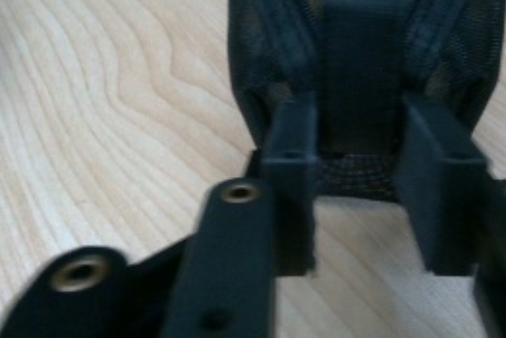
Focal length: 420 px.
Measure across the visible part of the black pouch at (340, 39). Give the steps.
Physical span ≈ 6.6 cm
Edges: (228, 39), (501, 39)
Span in pixels = 501 − 228 = 273 px
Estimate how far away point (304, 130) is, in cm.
8.2
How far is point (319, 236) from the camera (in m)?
0.139
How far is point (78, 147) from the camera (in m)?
0.169
